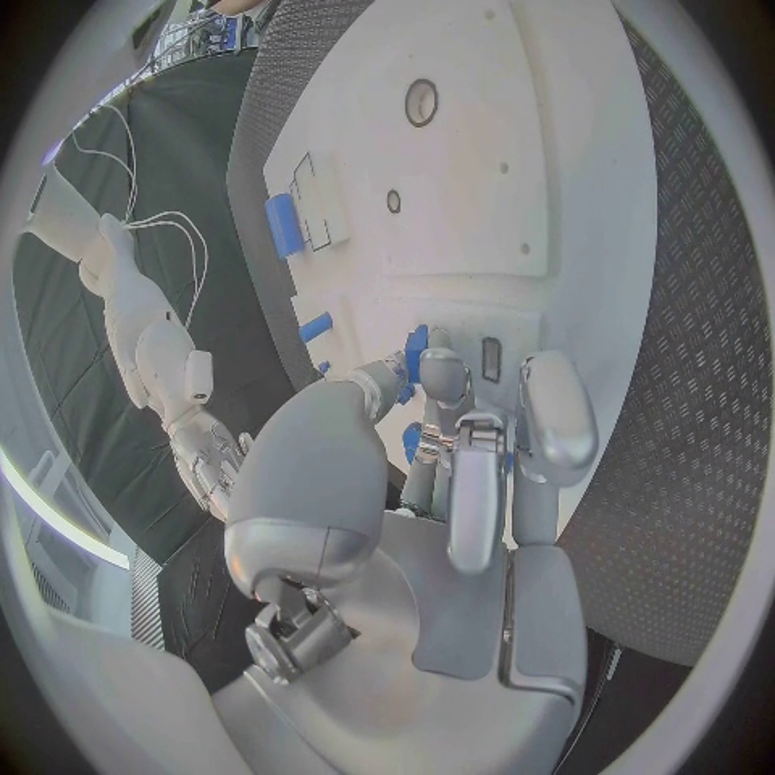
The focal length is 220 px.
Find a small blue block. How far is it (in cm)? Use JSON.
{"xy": [281, 210], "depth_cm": 20.4}
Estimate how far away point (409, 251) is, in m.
0.131
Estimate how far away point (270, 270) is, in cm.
38.6
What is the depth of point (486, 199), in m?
0.082
